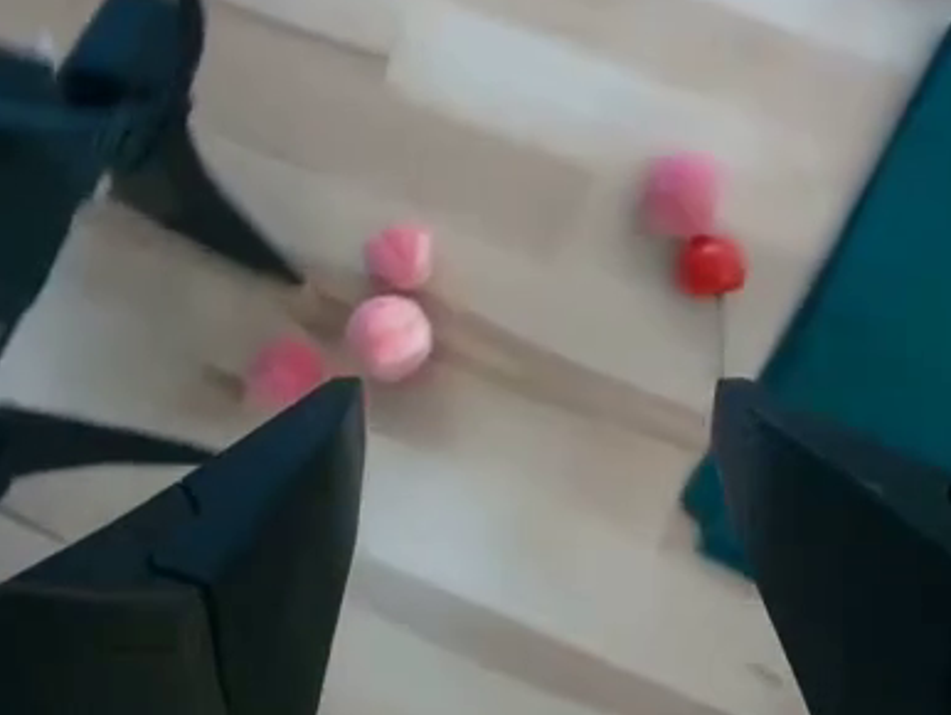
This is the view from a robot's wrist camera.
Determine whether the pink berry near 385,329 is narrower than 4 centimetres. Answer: Yes.
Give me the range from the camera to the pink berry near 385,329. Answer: 29.7 centimetres, roughly.
